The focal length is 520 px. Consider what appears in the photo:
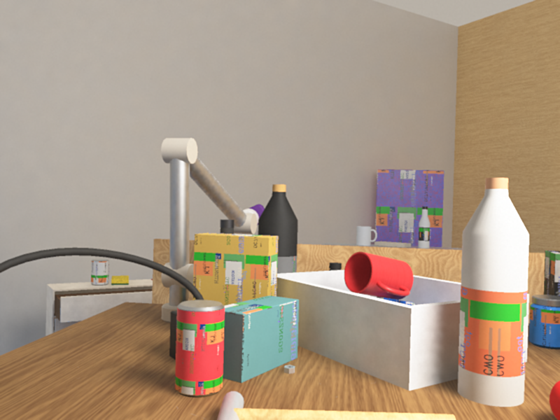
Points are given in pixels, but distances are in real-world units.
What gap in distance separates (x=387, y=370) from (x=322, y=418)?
0.230m

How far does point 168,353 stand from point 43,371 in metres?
0.202

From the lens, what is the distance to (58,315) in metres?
2.052

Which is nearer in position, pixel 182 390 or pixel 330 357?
pixel 182 390

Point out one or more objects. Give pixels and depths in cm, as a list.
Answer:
- box [259, 336]: 80.4 cm
- can [199, 348]: 70.2 cm
- mug [381, 278]: 100.9 cm
- bottle [493, 301]: 70.7 cm

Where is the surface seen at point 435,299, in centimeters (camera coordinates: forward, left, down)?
(107.6, -32.1, 18.6)

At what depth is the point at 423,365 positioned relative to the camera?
0.773m

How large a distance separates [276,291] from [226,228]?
0.174 meters

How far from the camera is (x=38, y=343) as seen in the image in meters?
0.952

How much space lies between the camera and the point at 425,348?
0.776 metres

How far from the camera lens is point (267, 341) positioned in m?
0.825

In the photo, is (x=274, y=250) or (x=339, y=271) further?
(x=339, y=271)

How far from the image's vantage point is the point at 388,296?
1050 mm

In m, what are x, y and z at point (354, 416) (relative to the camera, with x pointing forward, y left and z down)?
(0.598, -0.085, 0.237)

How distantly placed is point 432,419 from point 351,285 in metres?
0.469

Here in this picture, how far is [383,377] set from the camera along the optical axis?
2.625 feet

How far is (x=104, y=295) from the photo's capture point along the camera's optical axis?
208.2 centimetres
